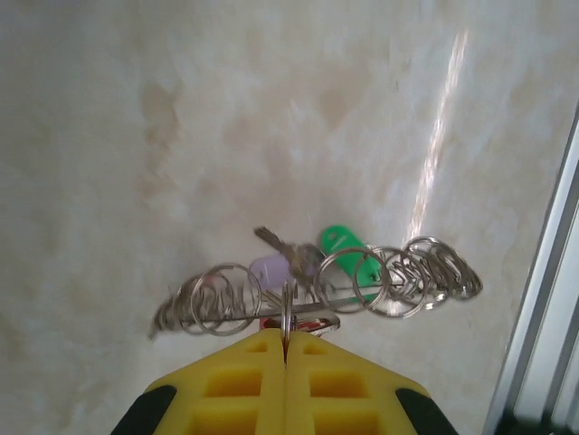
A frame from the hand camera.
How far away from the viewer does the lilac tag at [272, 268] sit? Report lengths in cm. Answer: 24.8 cm, roughly.
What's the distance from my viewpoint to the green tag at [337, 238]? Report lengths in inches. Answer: Somewhere near 9.7 in.
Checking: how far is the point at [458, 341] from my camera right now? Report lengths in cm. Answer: Close to 25.6 cm.
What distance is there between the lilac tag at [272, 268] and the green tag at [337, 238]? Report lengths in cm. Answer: Best guess: 4.9 cm.
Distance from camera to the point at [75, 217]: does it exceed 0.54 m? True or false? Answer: false
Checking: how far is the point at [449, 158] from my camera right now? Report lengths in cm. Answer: Roughly 24.3 cm from the viewpoint.
